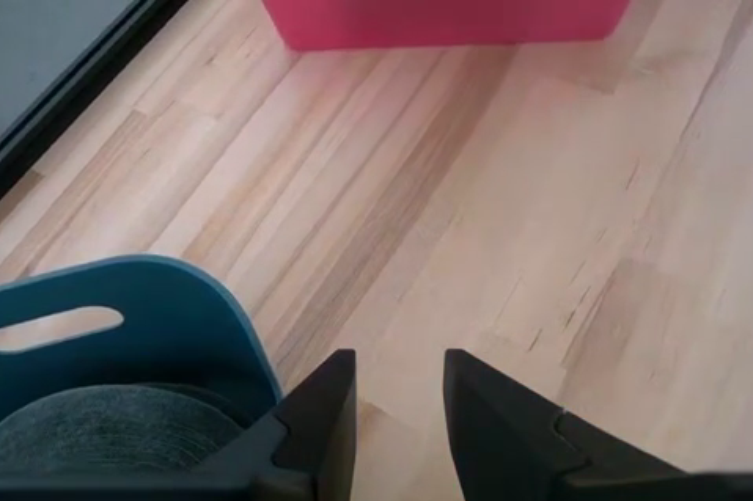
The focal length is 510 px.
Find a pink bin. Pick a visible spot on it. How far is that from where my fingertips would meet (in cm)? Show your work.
Where the fingertips would meet: pixel (403, 377), depth ≈ 11.0 cm
Pink bin: pixel (323, 24), depth ≈ 35.3 cm
Ahead = object depth - fingertip depth = 35.3 - 11.0 = 24.3 cm
Right of the fingertips ≈ -3.3 cm
Down from the fingertips ≈ -20.3 cm
Distance = √(ahead² + right² + down²) = √(24.3² + (-3.3)² + (-20.3)²) = 31.8 cm
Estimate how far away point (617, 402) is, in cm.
25.2
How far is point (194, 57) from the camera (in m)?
0.399
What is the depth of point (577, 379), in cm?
25.9
